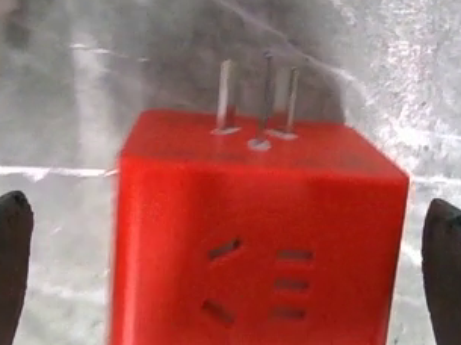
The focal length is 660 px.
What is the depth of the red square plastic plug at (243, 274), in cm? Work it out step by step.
Physical size ≈ 5.7 cm
Edges: (113, 265), (392, 286)
Size in pixels = sqrt((392 - 113)^2 + (286 - 265)^2) = 280 px
Distance = focal length * physical size / size in pixels = 660 * 5.7 / 280 = 13.4 cm
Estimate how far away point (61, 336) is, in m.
0.207
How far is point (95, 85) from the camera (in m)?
0.179
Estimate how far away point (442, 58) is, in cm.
18.3
